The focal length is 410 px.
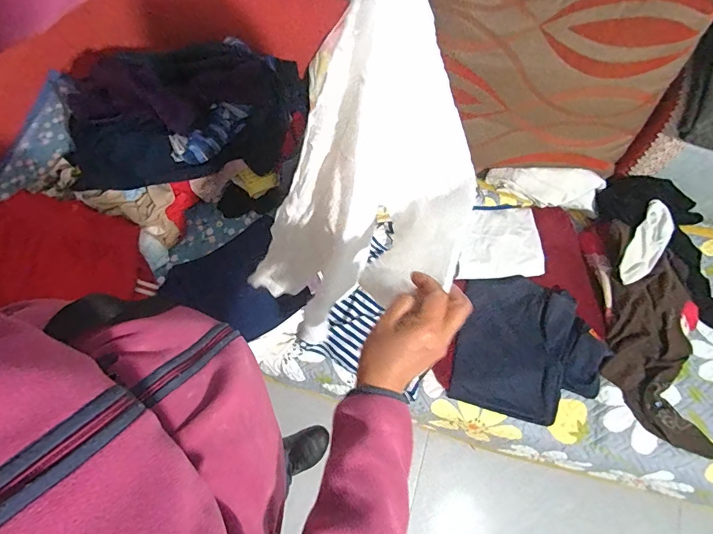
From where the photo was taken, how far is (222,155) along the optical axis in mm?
991

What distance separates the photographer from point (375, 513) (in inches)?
14.02

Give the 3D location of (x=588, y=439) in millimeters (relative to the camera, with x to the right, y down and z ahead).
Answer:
(519, 387, 915)

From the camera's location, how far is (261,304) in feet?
3.172

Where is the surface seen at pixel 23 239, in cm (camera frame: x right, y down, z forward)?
(-75.6, -6.2, 92.8)

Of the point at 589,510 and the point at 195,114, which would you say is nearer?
the point at 195,114

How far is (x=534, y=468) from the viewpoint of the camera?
4.770 ft

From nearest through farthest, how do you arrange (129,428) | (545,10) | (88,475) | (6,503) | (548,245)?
(6,503) → (88,475) → (129,428) → (545,10) → (548,245)

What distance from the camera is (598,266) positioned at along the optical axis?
98.3 cm

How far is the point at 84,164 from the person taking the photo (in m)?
1.029

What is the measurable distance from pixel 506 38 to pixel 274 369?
950 millimetres

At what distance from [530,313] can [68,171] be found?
47.49 inches

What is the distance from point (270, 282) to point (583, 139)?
834mm

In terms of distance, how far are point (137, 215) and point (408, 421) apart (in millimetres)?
859

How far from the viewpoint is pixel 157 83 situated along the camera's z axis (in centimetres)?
97.5

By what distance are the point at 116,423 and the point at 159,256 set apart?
87.8 centimetres

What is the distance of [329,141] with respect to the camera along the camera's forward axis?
45.2 centimetres

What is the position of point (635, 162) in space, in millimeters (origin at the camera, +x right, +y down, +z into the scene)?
(698, -261, 1023)

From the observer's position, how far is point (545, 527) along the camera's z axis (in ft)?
4.484

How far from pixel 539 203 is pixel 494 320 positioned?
333mm

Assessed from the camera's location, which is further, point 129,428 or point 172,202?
point 172,202

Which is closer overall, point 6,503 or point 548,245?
point 6,503

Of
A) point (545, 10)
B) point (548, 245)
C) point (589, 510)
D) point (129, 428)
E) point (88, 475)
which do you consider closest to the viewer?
point (88, 475)
